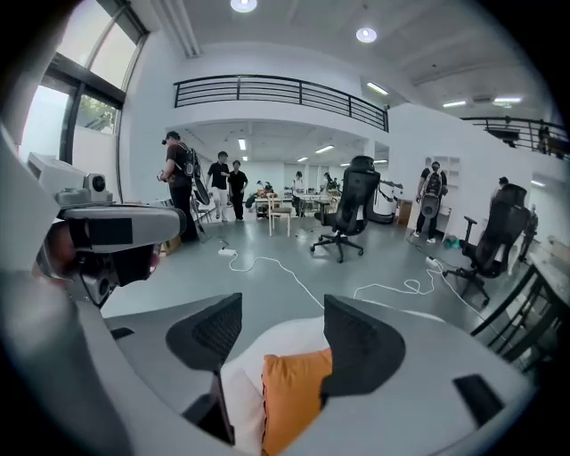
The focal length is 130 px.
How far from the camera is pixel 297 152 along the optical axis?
4.924 m

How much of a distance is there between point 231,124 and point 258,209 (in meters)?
2.307

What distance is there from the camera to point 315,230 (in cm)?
244.7

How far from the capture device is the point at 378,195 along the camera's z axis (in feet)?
9.169

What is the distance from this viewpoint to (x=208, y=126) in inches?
101.72

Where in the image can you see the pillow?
(289,393)

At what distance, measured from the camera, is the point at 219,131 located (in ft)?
9.935

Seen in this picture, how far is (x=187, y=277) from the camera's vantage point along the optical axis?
3.748 feet

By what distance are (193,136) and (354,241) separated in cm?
484.3

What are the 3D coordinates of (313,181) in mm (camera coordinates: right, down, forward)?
(1414, -2199, 5776)

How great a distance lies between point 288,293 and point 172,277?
3.861 feet

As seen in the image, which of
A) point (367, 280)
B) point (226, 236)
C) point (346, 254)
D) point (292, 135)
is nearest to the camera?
point (367, 280)

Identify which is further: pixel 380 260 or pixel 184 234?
pixel 184 234

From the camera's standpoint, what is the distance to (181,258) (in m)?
1.453

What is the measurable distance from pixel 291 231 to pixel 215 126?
3.240m

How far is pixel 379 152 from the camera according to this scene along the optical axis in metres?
4.425

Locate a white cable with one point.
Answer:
[297, 280]

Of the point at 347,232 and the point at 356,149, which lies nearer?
the point at 347,232

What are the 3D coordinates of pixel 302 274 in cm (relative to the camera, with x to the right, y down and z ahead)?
(19.1, 43.3, 125.3)
